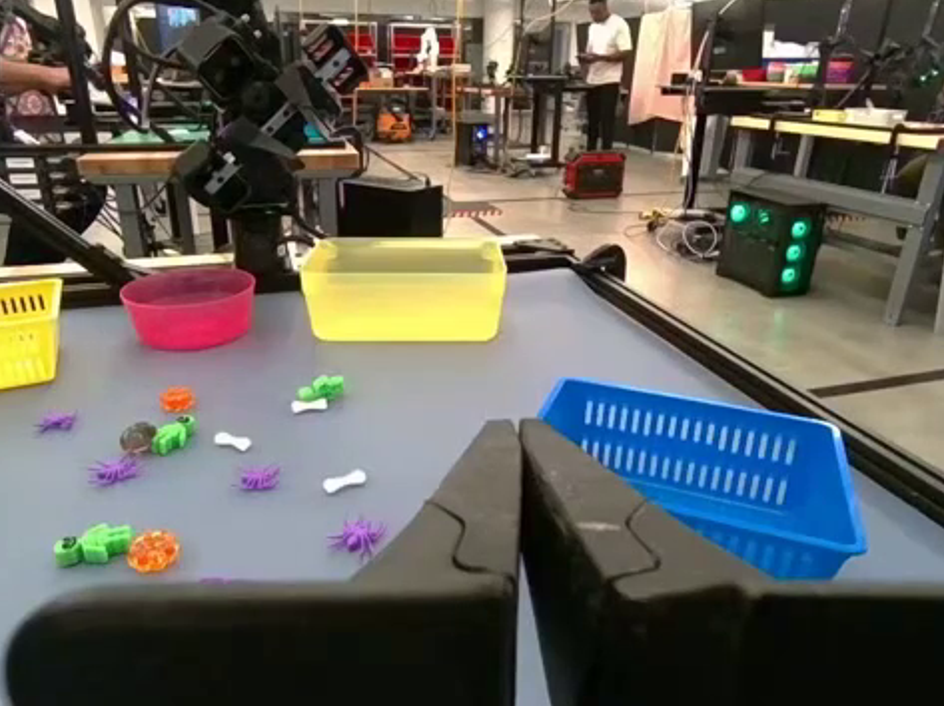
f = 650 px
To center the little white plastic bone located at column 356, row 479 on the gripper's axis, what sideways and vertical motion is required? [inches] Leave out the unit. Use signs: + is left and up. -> 2.7, -5.9
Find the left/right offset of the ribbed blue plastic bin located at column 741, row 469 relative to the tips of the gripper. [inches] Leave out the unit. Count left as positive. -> -6.0
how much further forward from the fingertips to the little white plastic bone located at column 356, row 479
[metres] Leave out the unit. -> 0.240
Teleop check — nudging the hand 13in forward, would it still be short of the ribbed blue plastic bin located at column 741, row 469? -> No.
